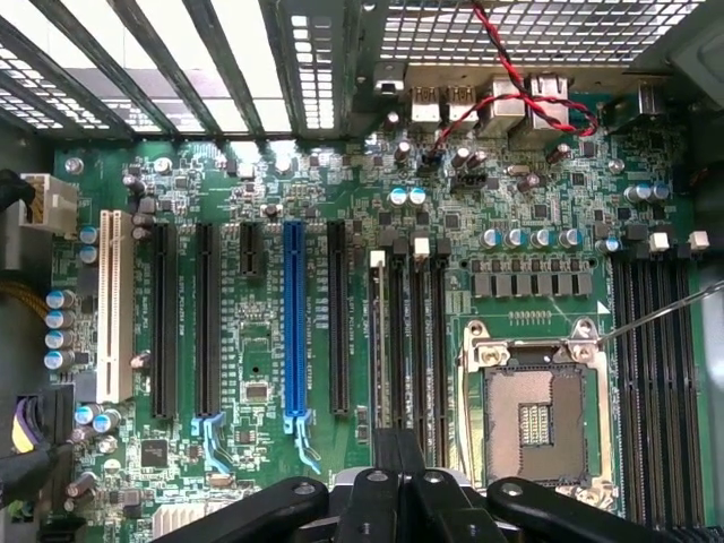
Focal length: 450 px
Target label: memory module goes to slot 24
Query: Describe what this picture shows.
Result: A black gripper reaches over a green circuit board with long slots, a square metal-framed socket and a twisted red and black wire.
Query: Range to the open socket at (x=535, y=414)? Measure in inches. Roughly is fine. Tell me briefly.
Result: Maybe 9 inches.
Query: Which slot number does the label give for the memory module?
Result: Slot 24
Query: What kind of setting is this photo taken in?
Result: Inside an open computer case
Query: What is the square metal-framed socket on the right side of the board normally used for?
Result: It holds a computer's processor and connects it to the board.
